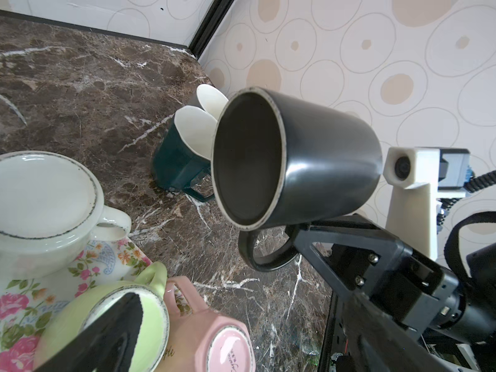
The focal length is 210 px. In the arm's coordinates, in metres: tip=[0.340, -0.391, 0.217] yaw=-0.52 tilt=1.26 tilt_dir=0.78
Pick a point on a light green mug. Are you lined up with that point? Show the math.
Light green mug: pixel (87, 307)
Where the gripper would land if lowered vertically: (159, 328)
Offset right in the picture ≈ -0.049 m
Offset up in the picture ≈ 0.008 m
Picture right, in the arm's axes = (cos(yaw), sin(yaw)) = (cos(-0.52), sin(-0.52)) = (0.868, -0.497)
Picture up, in the arm's axes = (-sin(yaw), cos(yaw)) = (0.497, 0.868)
Move = offset right × picture right + offset up × picture up = -0.049 × (0.868, -0.497) + 0.008 × (0.497, 0.868) = (-0.039, 0.031) m
Goal = tip + move = (0.340, -0.391) + (-0.039, 0.031) = (0.301, -0.360) m
Length of the move = √((-0.039)² + 0.031²) = 0.050 m
Lined up (within 0.02 m)? 0.050 ≥ 0.02, so no
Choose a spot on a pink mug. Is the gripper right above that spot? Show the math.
Pink mug: pixel (209, 345)
Where the gripper would land if lowered vertically: (159, 328)
Offset right in the picture ≈ 0.039 m
Offset up in the picture ≈ -0.009 m
Picture right, in the arm's axes = (cos(yaw), sin(yaw)) = (cos(-0.52), sin(-0.52)) = (0.868, -0.497)
Picture up, in the arm's axes = (-sin(yaw), cos(yaw)) = (0.497, 0.868)
Move = offset right × picture right + offset up × picture up = 0.039 × (0.868, -0.497) + (-0.009) × (0.497, 0.868) = (0.029, -0.027) m
Goal = tip + move = (0.340, -0.391) + (0.029, -0.027) = (0.369, -0.418) m
Length of the move = √(0.029² + (-0.027)²) = 0.040 m
Lined up (within 0.02 m)? 0.040 ≥ 0.02, so no
